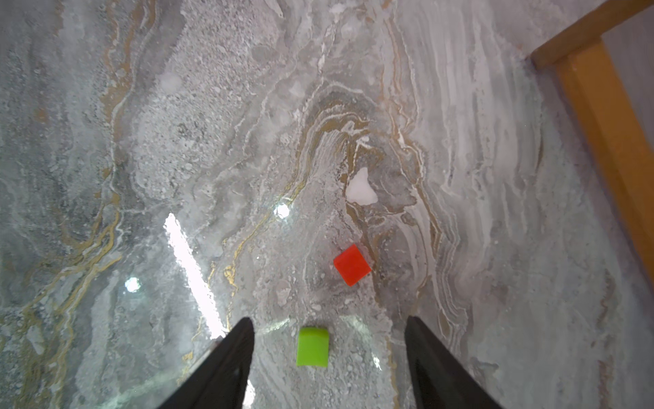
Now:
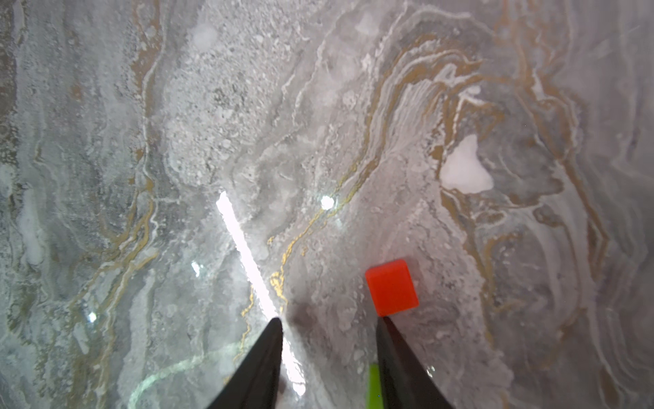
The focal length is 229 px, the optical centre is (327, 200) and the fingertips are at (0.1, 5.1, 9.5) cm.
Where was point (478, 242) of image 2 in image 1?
[369, 237]
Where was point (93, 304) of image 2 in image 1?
[51, 306]
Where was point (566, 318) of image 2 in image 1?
[420, 282]
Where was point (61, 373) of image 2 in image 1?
[10, 377]
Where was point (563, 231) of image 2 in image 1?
[417, 228]
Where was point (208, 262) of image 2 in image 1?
[171, 261]
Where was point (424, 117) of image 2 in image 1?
[335, 154]
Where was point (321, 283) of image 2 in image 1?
[264, 271]
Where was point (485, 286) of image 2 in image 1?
[374, 265]
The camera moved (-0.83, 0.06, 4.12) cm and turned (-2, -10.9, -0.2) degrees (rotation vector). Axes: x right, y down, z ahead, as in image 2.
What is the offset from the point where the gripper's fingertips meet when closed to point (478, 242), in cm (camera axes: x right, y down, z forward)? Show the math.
Match in image 1: (369, 237)
Lens distortion: small
With the camera's turn undone = (369, 237) rotated by (2, 10.9, 0.2) degrees = (416, 231)
Parallax in x = 416 − 478 = -62 px
Pixels from centre = 416 − 327 = 89 px
Depth = (focal length × move right − pixels from centre × move ahead) / parallax = (229 × (-0.83) − 89 × 4.12) / (-62) = (-190.07 − 366.68) / (-62) = -556.75 / (-62) = 9.0 cm
Right of the camera = (x − centre x) × depth / focal length = (478 − 327) × 9.0 / 229 = 5.9 cm
Down from the camera = (y − centre y) × depth / focal length = (242 − 200) × 9.0 / 229 = 1.7 cm
Offset = (right, down, depth) − fingertips = (5.9, 1.7, 9.0) − (0.1, 5.1, 9.5) = (5.8, -3.4, -0.5) cm
Is that point where the fingertips would close? no
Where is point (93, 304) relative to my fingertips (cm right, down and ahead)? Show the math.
Match in image 1: (51, 306)
Lens distortion: small
With the camera's turn undone = (51, 306) rotated by (2, 10.9, 0.2) degrees = (141, 279)
Parallax in x = 141 − 93 = 48 px
Pixels from centre = 141 − 327 = -186 px
Depth = (focal length × move right − pixels from centre × move ahead) / parallax = (229 × (-0.83) − (-186) × 4.12) / 48 = (-190.07 − (-766.32)) / 48 = 576.25 / 48 = 12.0 cm
Right of the camera ≈ -12.3 cm
Down from the camera ≈ 5.1 cm
Offset = (right, down, depth) − fingertips = (-12.3, 5.1, 12.0) − (0.1, 5.1, 9.5) = (-12.4, 0.0, 2.5) cm
Is that point where the fingertips would close? no
